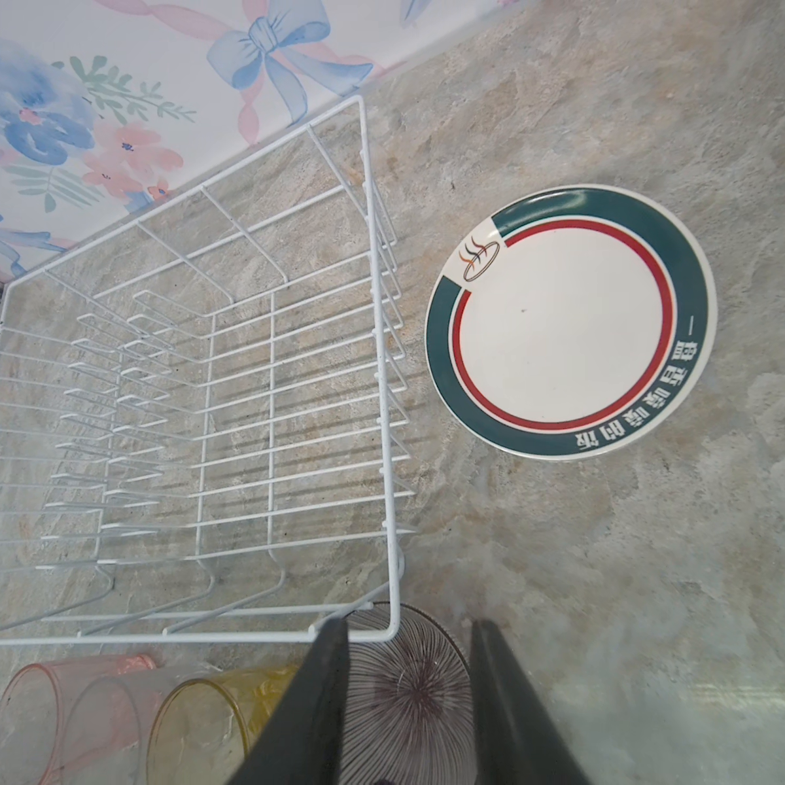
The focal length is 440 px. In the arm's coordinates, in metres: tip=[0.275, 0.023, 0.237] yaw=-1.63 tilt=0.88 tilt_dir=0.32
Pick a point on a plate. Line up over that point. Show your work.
Plate: at (570, 328)
Where the gripper would land: (545, 582)
Offset right in the picture ≈ 0.036 m
Offset up in the picture ≈ 0.152 m
Picture right, in the arm's axes = (cos(yaw), sin(yaw)) = (cos(-1.63), sin(-1.63)) = (-0.059, -0.998)
Picture up, in the arm's axes = (-sin(yaw), cos(yaw)) = (0.998, -0.059)
Move = offset right * picture right + offset up * picture up = 0.036 * (-0.059, -0.998) + 0.152 * (0.998, -0.059) = (0.150, -0.045) m
Goal = tip + move = (0.275, 0.023) + (0.150, -0.045) = (0.425, -0.022) m
Distance to move = sqrt(0.150^2 + (-0.045)^2) = 0.157 m
Lined up before the move (within 0.02 m)? 0.157 >= 0.02, so no
